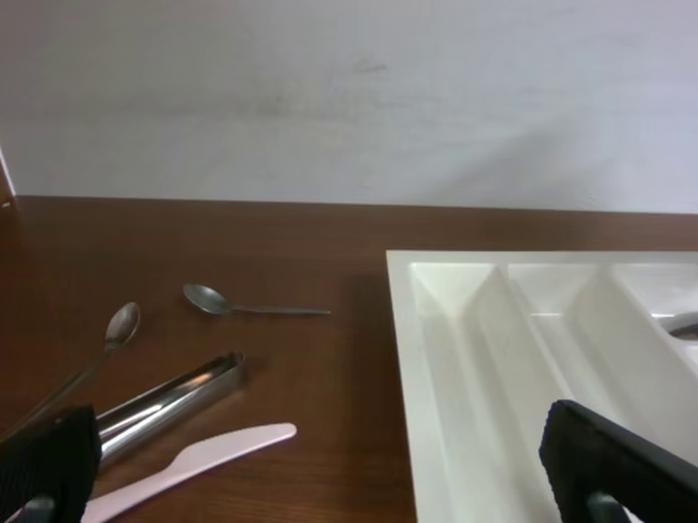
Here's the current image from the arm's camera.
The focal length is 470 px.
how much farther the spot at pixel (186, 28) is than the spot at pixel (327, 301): 10.3 cm
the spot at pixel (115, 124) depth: 60.3 cm
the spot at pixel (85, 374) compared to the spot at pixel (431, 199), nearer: the spot at pixel (85, 374)
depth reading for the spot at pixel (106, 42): 55.5 cm
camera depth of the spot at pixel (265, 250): 52.2 cm
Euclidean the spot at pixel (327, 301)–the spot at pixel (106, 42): 42.5 cm
